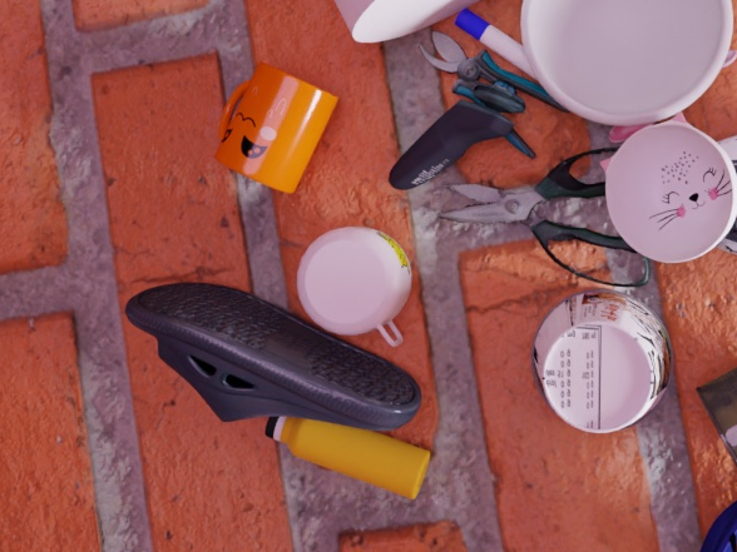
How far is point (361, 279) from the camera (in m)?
0.975
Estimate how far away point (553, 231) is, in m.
1.007
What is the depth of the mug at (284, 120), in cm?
104.0
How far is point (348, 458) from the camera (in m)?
0.991
